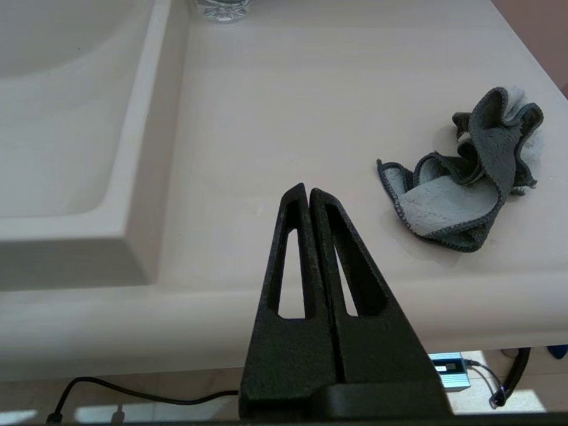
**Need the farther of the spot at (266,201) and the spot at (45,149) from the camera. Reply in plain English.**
Of the spot at (266,201) and the spot at (45,149), the one farther from the camera is the spot at (45,149).

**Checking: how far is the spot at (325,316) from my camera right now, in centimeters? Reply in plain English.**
The distance from the camera to the spot at (325,316) is 8.1 cm.

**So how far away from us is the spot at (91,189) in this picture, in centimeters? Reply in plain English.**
The spot at (91,189) is at a depth of 32.2 cm.

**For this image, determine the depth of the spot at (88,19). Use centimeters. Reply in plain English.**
The distance between the lens and the spot at (88,19) is 40.7 cm.

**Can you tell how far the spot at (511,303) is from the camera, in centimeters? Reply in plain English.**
From the viewpoint of this photo, the spot at (511,303) is 25.3 cm away.

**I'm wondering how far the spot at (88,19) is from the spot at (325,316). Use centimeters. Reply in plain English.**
The 3D distance between the spot at (325,316) and the spot at (88,19) comes to 45.5 cm.

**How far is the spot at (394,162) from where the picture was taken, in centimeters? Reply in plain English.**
The spot at (394,162) appears at a camera distance of 31.0 cm.

